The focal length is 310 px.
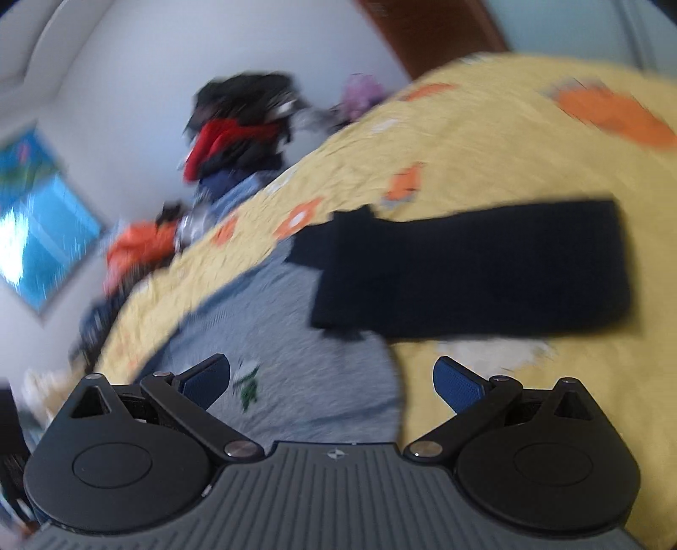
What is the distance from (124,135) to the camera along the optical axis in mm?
2207

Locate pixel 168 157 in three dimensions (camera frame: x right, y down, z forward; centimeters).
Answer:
(-148.8, -112.7, 239.2)

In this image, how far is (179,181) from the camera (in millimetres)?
2560

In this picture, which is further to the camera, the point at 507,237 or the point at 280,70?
the point at 280,70

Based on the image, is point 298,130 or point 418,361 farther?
point 298,130

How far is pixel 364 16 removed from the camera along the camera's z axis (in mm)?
1684

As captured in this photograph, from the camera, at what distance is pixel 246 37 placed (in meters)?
1.794

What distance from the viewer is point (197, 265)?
715 millimetres

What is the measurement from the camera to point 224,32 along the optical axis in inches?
68.93

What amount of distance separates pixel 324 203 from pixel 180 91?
248.0 centimetres

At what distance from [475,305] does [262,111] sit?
203.8 cm

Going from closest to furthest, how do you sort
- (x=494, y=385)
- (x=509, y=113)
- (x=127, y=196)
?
(x=494, y=385)
(x=509, y=113)
(x=127, y=196)

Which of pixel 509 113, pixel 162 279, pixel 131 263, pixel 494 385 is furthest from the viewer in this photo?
pixel 131 263

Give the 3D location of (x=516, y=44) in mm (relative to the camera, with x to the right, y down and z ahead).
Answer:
(757, -989, 857)

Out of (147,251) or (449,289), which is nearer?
(449,289)

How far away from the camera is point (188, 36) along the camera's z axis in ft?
5.701

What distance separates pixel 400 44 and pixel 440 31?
341 mm

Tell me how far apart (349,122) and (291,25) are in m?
0.946

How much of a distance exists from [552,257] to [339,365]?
16.2 centimetres

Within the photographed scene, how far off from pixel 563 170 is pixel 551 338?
6.37 inches

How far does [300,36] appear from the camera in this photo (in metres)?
1.804

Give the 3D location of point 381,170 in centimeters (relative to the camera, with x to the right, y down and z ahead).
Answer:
(6.8, -16.1, 43.1)

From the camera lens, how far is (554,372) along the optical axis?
5.00 inches
